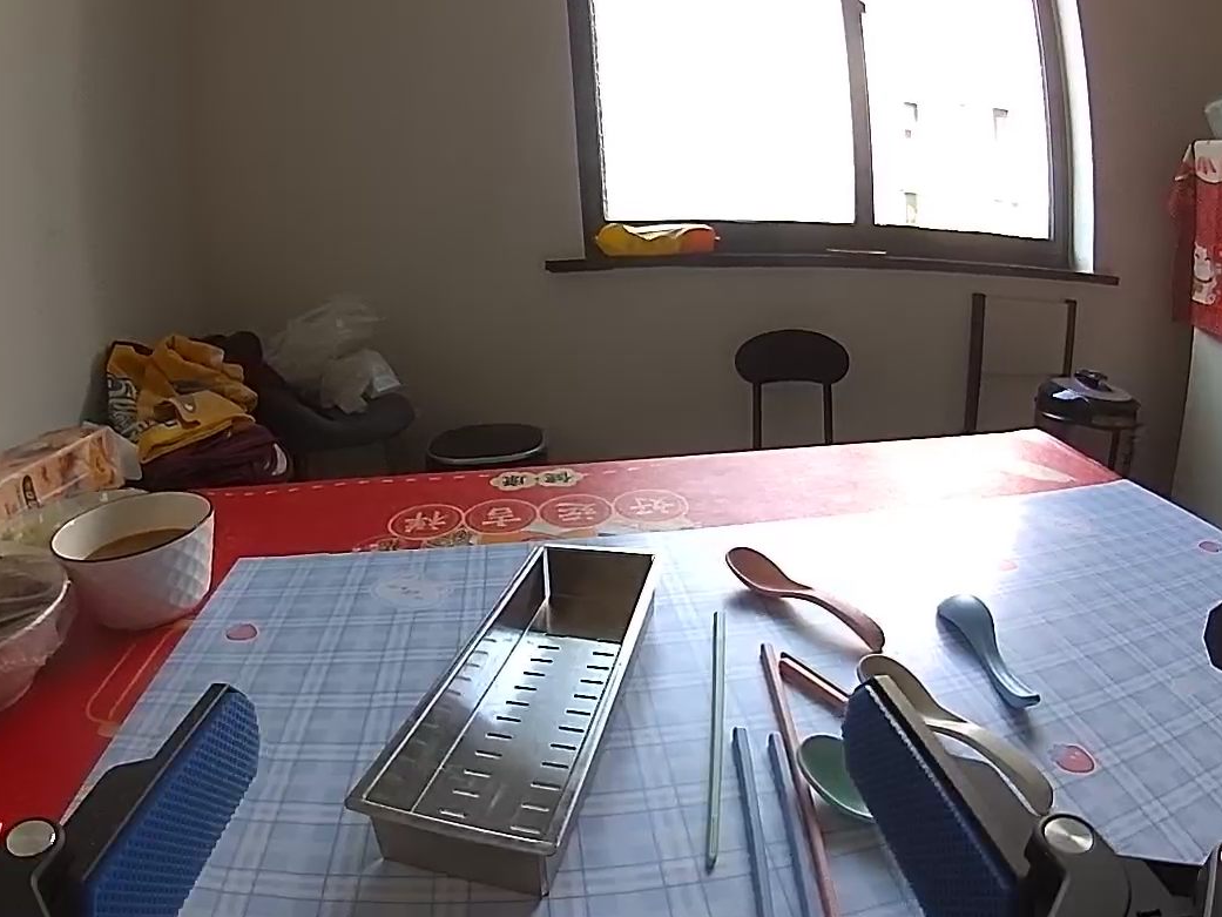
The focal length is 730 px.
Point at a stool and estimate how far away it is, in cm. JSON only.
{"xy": [480, 446], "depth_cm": 140.7}
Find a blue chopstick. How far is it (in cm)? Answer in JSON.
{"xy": [741, 760], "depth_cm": 34.7}
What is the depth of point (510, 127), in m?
1.364
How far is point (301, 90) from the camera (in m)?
1.304
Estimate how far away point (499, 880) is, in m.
0.280
